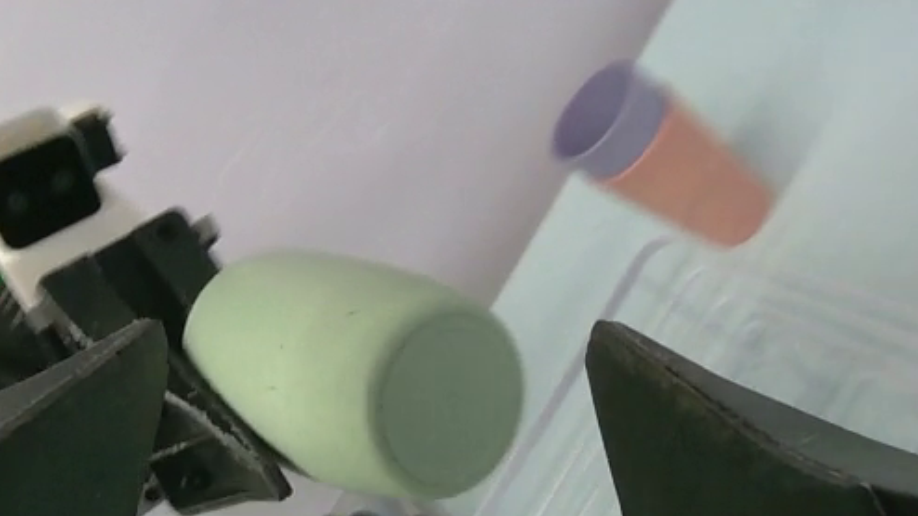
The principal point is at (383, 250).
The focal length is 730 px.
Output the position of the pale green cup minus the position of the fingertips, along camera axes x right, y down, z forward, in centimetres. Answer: (-0.2, 1.3, 2.8)
